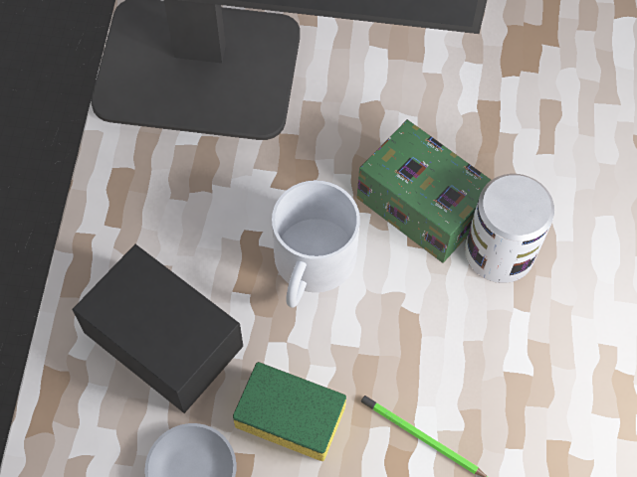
Find the depth of the pencil @ (422, 436).
107.1 centimetres
How far is the box @ (159, 327) from where the picture was taken?
105.6 centimetres
Tell me the distance from the viewpoint to the surface at (128, 116).
122.4 centimetres
